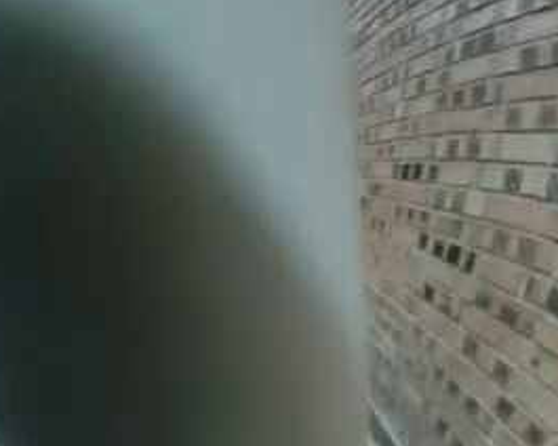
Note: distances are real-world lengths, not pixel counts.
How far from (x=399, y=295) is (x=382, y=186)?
373 mm

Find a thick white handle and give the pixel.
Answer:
(152, 232)

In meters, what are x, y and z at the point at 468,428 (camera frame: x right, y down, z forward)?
(0.423, 0.431, 0.519)

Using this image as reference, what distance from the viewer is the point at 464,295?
61.9 cm

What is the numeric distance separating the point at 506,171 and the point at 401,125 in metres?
0.45

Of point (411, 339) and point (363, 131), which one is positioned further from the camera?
point (363, 131)

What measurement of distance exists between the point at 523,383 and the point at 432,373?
0.29m

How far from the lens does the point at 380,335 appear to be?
0.99 m

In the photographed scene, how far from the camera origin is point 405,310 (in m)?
0.85

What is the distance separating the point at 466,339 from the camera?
1.932 ft

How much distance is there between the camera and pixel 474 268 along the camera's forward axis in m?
0.60

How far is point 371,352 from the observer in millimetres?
1032

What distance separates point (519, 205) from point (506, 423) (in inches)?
16.84

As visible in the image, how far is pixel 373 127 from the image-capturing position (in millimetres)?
1139

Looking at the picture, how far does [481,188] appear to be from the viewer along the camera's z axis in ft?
1.99

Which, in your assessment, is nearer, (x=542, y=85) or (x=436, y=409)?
(x=542, y=85)

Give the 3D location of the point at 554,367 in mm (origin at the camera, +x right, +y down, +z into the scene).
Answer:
(453, 201, 364)

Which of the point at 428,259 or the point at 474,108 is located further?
the point at 428,259
